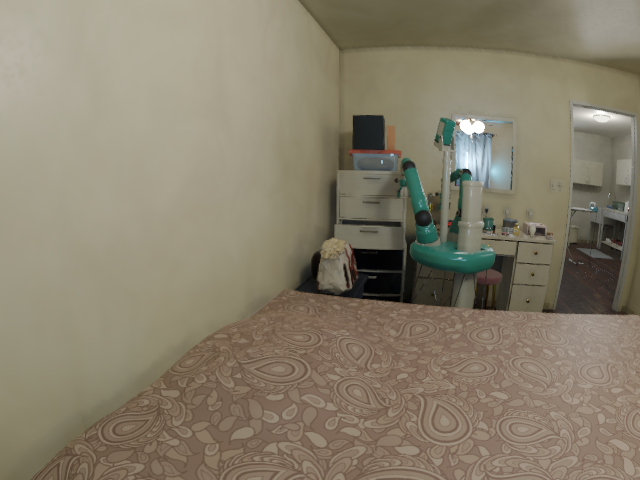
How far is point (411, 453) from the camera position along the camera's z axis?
0.64 meters

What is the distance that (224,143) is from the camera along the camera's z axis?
52.93 inches

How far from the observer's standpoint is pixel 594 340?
1.01 m

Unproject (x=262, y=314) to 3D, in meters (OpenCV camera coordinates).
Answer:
(-0.246, 0.318, 1.381)

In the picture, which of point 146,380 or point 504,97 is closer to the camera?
point 146,380

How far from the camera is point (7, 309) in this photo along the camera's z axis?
1.678ft

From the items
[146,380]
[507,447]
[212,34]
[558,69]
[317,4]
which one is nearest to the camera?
[507,447]

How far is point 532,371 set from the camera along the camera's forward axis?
0.89m

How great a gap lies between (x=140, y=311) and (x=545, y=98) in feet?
11.01

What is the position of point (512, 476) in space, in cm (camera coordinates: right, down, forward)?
(42.2, 51.8, 51.0)

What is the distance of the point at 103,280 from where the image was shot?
80.8 centimetres

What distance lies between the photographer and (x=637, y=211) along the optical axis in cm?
219.8

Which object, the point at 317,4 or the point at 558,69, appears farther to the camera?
the point at 558,69

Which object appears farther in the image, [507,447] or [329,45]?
[329,45]

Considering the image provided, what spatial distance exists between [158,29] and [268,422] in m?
1.23

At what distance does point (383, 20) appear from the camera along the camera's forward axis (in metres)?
2.16

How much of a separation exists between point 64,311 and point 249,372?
542 millimetres

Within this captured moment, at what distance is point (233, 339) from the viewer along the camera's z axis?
3.484ft

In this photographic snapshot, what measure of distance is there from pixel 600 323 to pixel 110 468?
1882mm

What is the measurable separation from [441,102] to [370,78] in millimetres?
698

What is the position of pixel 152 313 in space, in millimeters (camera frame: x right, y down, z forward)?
(-566, 248, 1006)

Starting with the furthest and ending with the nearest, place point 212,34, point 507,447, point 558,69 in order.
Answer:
point 558,69 > point 212,34 > point 507,447

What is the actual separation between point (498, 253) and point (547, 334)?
1.37 metres
